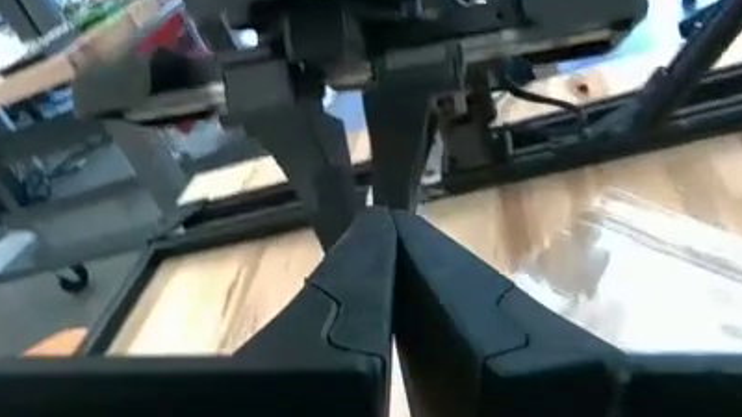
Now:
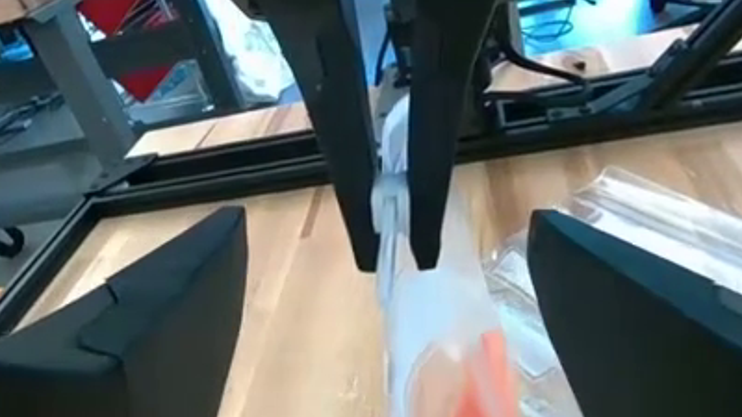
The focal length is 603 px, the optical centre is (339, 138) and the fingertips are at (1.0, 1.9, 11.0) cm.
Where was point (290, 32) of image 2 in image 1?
[294, 170]
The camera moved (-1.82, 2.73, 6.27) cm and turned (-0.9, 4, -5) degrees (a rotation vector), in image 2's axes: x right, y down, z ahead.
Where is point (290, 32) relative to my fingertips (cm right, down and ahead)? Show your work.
Same point in image 1: (294, 170)
Lens distortion: small
Without the rotation = (294, 170) rotated by (0.9, -4, 5) degrees = (249, 155)
Disparity in y = 155 − 32 = 123 px
Pixels from centre = 155 − 138 = 17 px
Depth = (focal length × move down − pixels from centre × move ahead) / disparity = (603 × 2.73 − 17 × 6.27) / 123 = (1646.19 − 106.59) / 123 = 1539.6 / 123 = 12.5 cm
Right of the camera = (x − centre x) × depth / focal length = (290 − 339) × 12.5 / 603 = -1.0 cm
Down from the camera = (y − centre y) × depth / focal length = (32 − 138) × 12.5 / 603 = -2.2 cm
From the fingertips = (right, down, depth) − fingertips = (-1.0, -2.2, 12.5) − (1.0, 1.9, 11.0) = (-2.0, -4.1, 1.5) cm
Between the fingers? no
